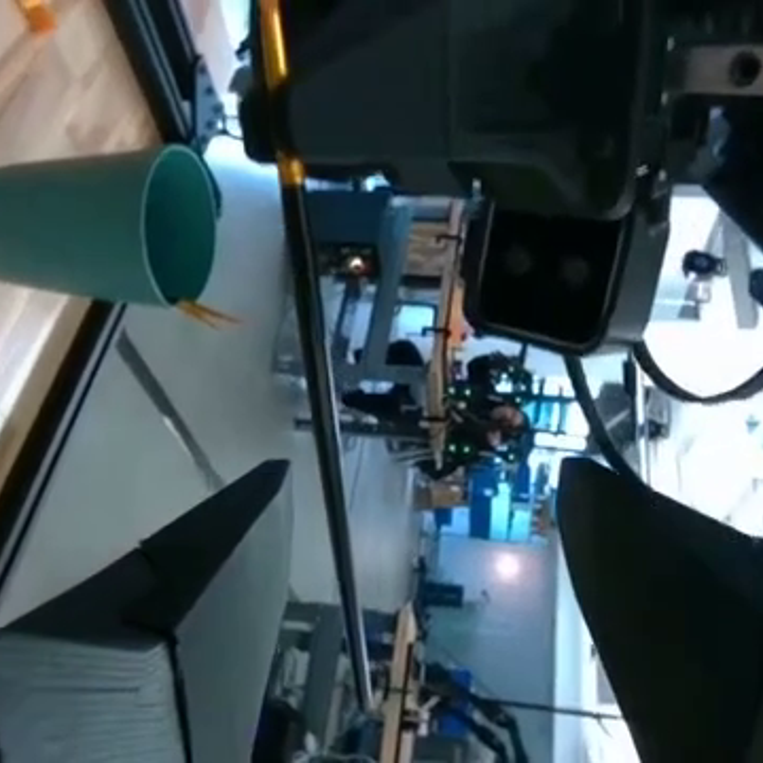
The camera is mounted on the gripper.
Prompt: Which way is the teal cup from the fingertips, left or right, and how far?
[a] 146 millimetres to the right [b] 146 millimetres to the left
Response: b

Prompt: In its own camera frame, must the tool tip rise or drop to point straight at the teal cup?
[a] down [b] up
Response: b

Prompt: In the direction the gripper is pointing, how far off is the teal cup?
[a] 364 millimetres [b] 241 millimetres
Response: b

